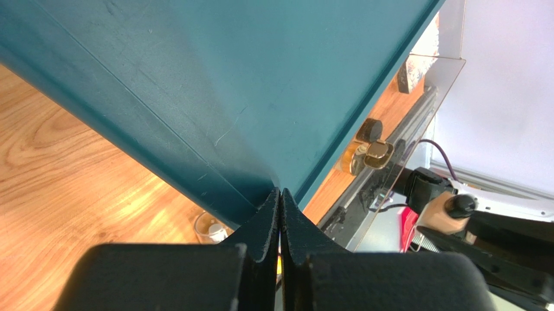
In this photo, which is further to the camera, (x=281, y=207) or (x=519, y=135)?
(x=519, y=135)

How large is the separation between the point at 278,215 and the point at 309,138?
68 millimetres

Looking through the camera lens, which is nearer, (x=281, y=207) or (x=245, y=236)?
(x=245, y=236)

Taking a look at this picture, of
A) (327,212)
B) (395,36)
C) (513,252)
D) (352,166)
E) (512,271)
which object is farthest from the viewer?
(327,212)

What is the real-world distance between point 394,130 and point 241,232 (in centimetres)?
62.3

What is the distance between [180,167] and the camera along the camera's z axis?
0.364 feet

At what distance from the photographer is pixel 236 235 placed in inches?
3.37

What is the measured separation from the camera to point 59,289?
237 millimetres

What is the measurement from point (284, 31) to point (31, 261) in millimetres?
255

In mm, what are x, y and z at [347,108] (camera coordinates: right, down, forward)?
(44, -33, 184)

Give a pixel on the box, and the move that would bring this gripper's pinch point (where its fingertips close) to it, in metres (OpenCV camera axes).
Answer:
(260,77), offset (-0.009, -0.057, -0.017)

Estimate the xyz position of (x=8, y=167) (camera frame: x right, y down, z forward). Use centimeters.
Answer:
(-18.7, 0.6, 19.1)

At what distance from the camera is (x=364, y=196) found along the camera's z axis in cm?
63.1

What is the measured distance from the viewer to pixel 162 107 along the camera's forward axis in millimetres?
103

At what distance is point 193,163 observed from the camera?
115mm

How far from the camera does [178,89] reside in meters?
0.106

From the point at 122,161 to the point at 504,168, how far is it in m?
0.973

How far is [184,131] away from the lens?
111 millimetres
